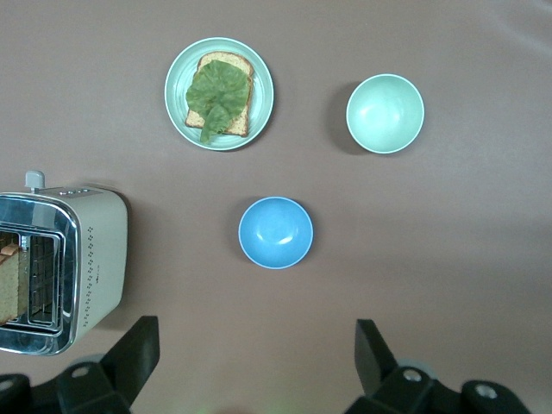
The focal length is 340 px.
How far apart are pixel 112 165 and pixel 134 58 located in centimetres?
20.6

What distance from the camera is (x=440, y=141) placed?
2.087ft

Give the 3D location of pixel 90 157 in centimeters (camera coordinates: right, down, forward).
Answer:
(-36.9, -10.4, 64.9)

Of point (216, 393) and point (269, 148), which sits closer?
point (269, 148)

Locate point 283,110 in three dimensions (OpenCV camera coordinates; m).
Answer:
(0.009, -0.189, 0.634)

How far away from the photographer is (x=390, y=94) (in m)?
0.607

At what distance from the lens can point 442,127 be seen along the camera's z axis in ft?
2.076

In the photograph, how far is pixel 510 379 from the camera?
2.286ft

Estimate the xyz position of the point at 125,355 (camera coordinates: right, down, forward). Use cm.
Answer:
(-5.4, 5.2, 11.8)

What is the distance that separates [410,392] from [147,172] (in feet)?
2.107

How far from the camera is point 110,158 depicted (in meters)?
0.649

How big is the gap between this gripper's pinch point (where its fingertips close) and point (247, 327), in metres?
0.561

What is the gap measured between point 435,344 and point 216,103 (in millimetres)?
650

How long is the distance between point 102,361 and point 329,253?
0.578 meters

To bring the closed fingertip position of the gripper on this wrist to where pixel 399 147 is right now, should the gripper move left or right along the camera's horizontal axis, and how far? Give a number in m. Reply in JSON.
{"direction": "right", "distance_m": 0.224}

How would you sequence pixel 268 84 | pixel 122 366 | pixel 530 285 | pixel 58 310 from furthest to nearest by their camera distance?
pixel 530 285
pixel 268 84
pixel 58 310
pixel 122 366

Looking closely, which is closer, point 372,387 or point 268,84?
point 372,387

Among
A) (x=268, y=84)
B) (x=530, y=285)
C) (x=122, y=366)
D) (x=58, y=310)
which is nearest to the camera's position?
(x=122, y=366)

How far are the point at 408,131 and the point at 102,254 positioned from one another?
22.71 inches

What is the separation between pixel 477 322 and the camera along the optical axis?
2.239 ft

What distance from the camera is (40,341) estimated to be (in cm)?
52.2

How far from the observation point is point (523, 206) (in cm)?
65.0

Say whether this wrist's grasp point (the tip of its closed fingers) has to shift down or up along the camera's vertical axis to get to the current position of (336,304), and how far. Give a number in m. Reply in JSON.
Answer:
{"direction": "down", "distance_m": 0.129}

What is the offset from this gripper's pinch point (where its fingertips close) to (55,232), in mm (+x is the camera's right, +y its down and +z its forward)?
(-320, -30, 326)

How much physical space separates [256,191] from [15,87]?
19.60 inches

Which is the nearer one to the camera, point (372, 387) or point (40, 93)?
point (372, 387)

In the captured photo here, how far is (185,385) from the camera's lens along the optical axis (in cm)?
71.4
